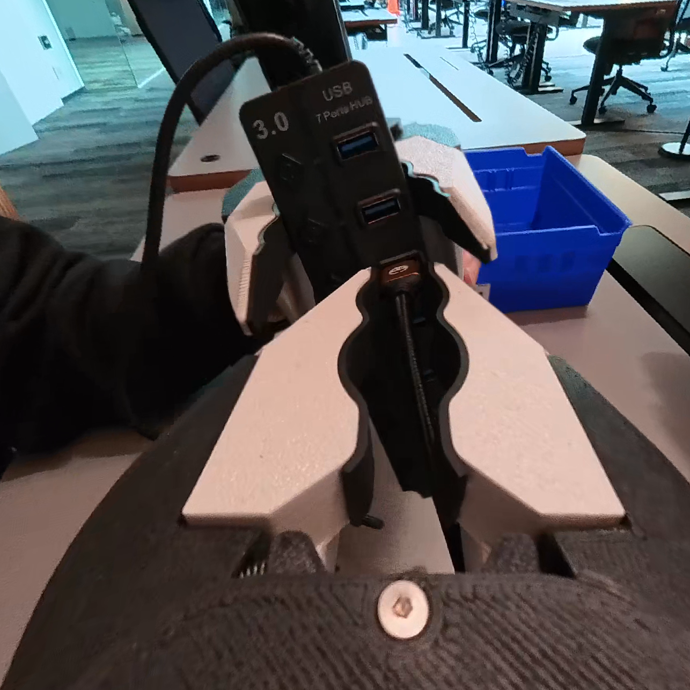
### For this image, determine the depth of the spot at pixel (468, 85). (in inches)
42.3 inches

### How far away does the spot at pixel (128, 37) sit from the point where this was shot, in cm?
488.8 centimetres

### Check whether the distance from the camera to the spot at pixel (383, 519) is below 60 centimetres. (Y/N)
Y

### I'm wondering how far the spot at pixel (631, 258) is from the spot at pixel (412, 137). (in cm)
43.0 centimetres

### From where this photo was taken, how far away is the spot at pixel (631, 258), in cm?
47.5 centimetres

